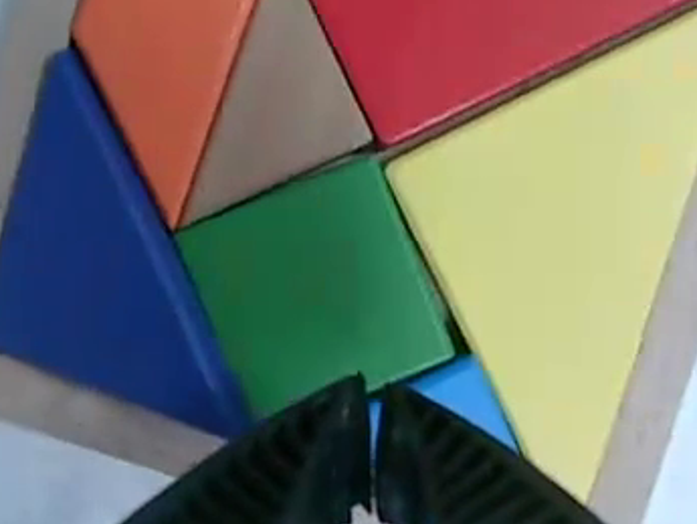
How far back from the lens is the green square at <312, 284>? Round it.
about 14 centimeters

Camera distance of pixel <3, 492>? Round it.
about 15 centimeters

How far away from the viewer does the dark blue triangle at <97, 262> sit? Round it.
about 14 centimeters

